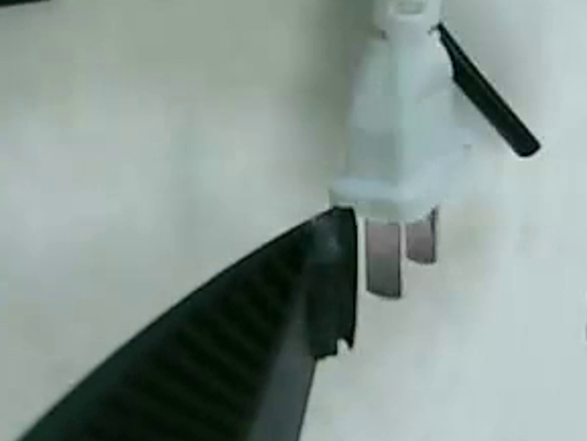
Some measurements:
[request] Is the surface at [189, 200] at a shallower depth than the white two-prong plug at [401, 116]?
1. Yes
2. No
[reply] 2
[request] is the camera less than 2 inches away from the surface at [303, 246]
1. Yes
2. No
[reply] 2
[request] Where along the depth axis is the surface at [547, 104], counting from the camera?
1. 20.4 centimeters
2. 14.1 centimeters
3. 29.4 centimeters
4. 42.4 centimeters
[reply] 2
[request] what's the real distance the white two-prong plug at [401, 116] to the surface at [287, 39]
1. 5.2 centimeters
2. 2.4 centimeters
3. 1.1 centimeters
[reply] 2
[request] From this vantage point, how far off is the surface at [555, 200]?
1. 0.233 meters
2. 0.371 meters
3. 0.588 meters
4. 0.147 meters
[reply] 4
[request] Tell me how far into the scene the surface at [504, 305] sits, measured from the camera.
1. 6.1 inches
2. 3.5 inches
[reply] 1
